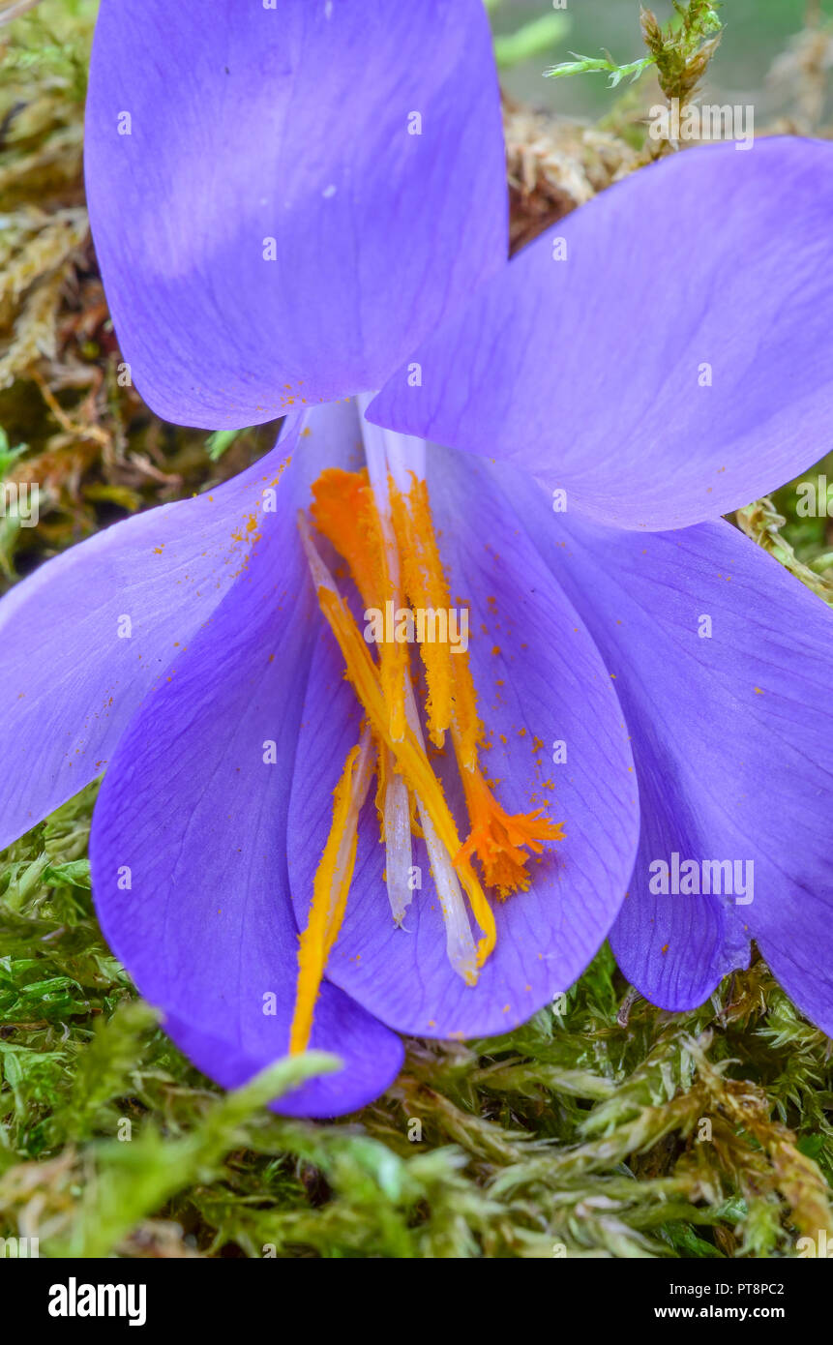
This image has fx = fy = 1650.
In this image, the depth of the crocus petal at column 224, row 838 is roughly 9 cm.
